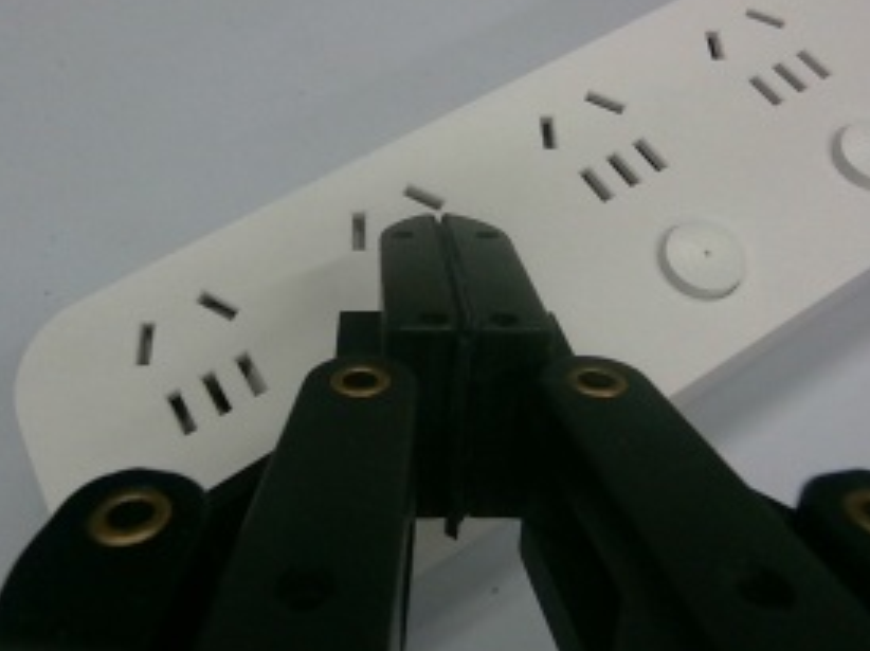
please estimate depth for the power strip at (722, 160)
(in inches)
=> 5in
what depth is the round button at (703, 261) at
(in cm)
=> 12cm
